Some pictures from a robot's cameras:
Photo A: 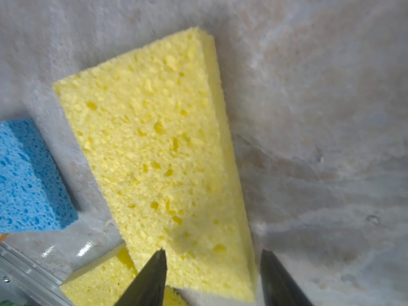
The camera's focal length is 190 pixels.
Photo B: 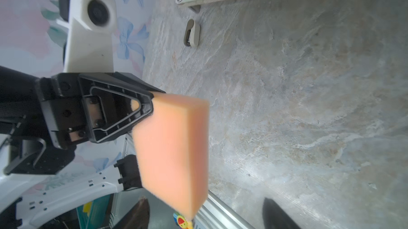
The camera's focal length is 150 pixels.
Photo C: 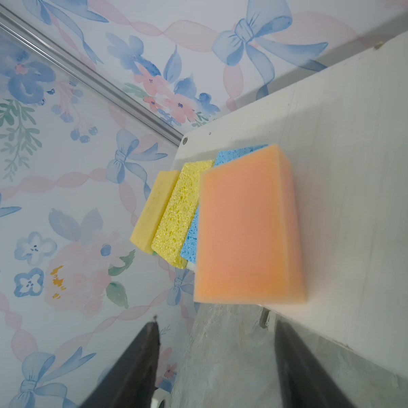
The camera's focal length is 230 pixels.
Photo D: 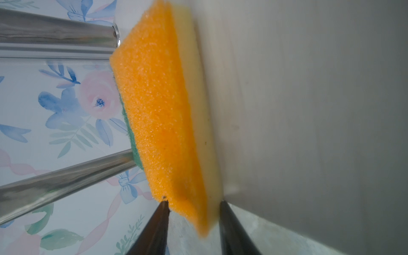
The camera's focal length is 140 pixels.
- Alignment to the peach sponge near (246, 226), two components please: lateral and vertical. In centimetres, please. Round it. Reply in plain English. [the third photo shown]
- Shift it 2 cm to the right and 0 cm up.
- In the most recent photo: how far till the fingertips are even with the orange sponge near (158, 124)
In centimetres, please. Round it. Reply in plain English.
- 2 cm from the fingertips.
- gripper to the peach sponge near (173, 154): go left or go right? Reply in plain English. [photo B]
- For the peach sponge near (173, 154), it's left.
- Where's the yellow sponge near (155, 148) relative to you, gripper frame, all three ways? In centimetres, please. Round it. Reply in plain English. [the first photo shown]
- Head 2 cm to the left, 5 cm up and 1 cm forward.
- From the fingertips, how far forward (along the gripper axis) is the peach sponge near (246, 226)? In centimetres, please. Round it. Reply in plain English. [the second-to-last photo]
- 8 cm along the approach axis.
